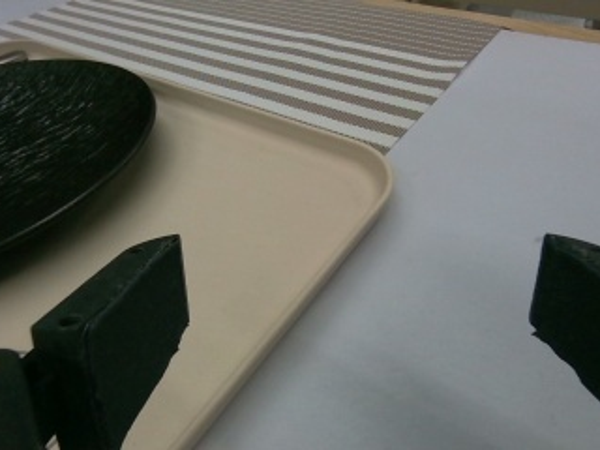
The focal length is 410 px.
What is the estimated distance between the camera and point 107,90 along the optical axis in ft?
0.873

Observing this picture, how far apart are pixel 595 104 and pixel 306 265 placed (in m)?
0.219

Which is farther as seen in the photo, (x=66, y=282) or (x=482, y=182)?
(x=482, y=182)

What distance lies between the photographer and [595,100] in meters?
0.248

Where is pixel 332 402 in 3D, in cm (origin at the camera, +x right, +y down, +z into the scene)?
(1.1, 5.8, 13.2)

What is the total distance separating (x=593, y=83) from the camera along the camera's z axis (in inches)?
10.33

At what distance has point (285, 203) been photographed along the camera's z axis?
0.200m

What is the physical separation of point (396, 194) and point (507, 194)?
0.054 meters

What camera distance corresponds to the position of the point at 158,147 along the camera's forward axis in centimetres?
24.6

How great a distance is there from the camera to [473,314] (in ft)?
0.492

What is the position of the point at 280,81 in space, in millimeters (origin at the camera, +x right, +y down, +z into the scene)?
(-14, -104, 298)

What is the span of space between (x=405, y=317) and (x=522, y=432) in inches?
2.00

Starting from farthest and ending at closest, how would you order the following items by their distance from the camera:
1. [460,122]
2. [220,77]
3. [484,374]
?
[220,77] → [460,122] → [484,374]

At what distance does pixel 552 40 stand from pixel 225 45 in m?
0.270

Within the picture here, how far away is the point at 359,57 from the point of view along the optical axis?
0.317 metres

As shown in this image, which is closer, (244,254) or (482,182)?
(244,254)

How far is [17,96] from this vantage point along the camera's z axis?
0.278 m

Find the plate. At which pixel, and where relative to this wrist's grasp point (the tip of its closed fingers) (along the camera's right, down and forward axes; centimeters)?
(21, 141), offset (-18.0, -5.6, 13.7)
